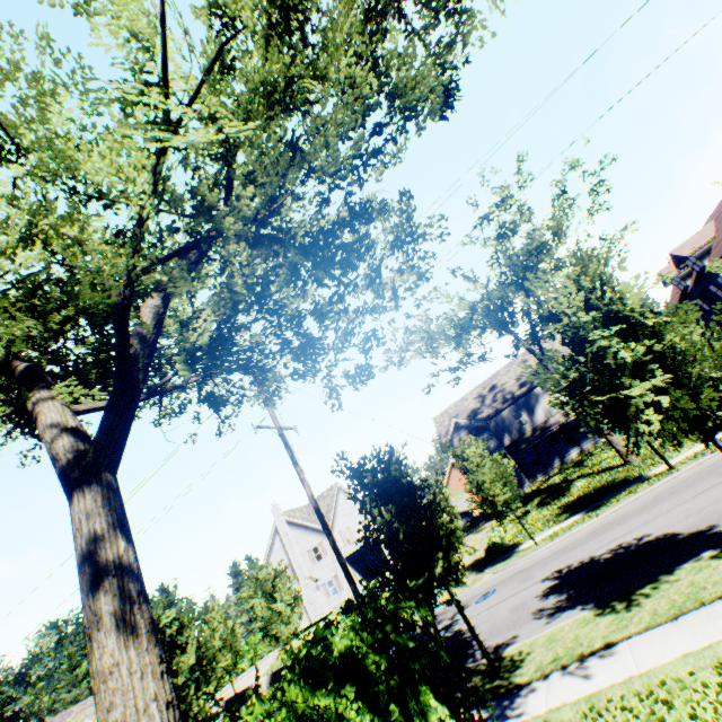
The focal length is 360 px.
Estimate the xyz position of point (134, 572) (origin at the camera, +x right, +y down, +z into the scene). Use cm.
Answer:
(-201, 188, 321)

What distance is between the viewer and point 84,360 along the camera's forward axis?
3.80 meters

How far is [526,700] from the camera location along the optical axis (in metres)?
7.14

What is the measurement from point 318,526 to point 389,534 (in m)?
32.4

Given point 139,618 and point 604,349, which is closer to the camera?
point 139,618

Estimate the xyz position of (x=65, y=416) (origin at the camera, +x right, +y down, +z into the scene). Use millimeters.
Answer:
(-3556, 673, 4352)

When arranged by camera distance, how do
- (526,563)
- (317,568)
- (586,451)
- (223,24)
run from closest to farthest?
(223,24) < (526,563) < (586,451) < (317,568)

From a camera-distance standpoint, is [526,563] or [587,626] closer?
[587,626]

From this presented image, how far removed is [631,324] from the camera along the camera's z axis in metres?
8.12

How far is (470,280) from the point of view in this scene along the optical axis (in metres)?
27.0

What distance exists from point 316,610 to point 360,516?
11021 mm

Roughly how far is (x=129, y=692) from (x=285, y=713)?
1866mm

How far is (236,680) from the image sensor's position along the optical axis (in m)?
45.8

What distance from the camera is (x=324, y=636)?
6594 millimetres

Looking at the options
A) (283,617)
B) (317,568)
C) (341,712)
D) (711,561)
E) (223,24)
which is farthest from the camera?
(317,568)

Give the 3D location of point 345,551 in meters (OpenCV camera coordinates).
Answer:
(-1.57, 19.55, 37.12)

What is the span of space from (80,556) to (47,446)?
5.15 feet

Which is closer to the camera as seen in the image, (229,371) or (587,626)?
(229,371)

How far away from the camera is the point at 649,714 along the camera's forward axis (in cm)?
523

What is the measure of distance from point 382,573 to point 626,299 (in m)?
9.20

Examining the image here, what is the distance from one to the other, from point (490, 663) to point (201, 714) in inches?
441

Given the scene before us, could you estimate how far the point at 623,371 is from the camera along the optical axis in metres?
7.73

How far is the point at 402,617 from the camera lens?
6281mm
